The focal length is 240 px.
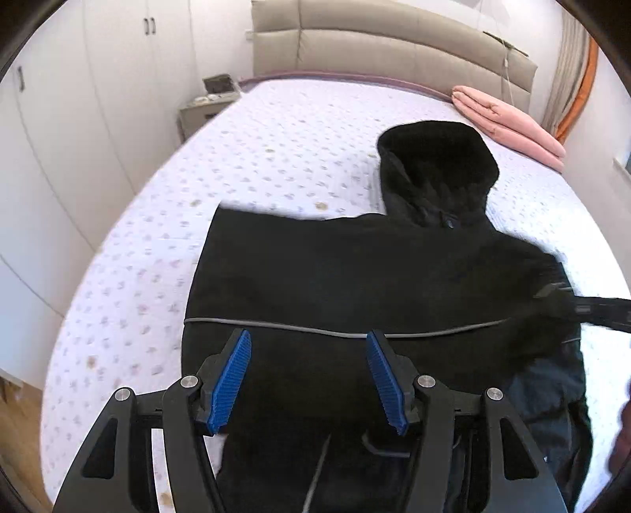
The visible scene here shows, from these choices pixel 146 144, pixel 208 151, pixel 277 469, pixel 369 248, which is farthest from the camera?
pixel 146 144

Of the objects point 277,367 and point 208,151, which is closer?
point 277,367

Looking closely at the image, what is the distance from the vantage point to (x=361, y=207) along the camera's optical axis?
0.366 m

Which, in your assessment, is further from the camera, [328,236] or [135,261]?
[135,261]

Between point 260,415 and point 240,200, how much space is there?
31.7cm

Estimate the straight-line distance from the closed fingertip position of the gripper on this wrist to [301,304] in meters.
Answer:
0.071

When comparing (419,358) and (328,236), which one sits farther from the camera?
(328,236)

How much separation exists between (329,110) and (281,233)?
2.128ft

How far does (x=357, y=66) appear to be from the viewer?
96.2cm

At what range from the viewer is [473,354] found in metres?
0.162

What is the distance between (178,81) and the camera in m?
1.013

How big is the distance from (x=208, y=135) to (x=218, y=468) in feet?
2.326

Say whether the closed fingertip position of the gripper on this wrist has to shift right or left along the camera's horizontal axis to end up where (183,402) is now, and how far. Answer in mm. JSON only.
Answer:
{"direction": "left", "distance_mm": 40}

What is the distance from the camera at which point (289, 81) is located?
3.197 ft

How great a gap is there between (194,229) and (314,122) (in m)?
0.473

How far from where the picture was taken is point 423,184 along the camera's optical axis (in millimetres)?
366

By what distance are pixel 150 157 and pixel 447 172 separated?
1392 mm

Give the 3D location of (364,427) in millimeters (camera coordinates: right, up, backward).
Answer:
(39, -114, -145)

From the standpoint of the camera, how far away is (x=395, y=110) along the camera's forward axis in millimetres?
749

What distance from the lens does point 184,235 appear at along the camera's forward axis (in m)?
0.325

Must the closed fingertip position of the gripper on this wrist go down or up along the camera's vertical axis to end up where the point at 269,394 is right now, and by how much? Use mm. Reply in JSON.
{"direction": "down", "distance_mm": 57}

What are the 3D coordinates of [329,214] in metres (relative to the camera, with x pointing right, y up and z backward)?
(0.027, 0.080, -0.354)

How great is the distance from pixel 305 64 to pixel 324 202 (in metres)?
1.188

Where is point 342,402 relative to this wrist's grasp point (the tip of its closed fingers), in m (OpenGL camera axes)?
(0.024, -0.062, -0.026)

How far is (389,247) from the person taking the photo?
237mm

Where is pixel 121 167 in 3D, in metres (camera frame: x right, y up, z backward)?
(-0.913, 0.487, -0.833)

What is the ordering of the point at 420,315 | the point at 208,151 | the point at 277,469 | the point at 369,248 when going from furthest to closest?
the point at 208,151, the point at 369,248, the point at 420,315, the point at 277,469
